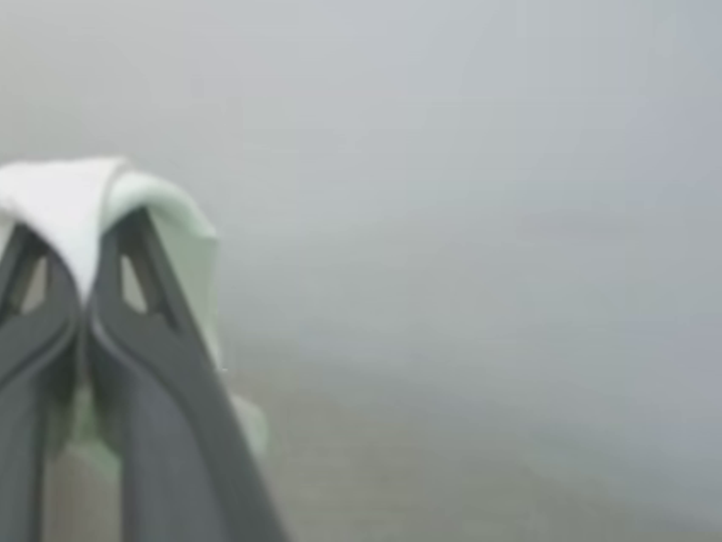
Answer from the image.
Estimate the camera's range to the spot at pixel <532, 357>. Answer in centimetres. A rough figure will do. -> It's about 71 centimetres away.
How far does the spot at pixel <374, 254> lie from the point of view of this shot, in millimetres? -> 680 millimetres from the camera.
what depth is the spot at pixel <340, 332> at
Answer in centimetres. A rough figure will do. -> About 73 centimetres.
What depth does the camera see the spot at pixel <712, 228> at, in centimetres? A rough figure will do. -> Somewhere near 63 centimetres.
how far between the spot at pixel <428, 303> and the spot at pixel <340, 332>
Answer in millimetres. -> That's roughly 77 millimetres.
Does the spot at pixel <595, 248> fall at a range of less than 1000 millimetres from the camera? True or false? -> True.
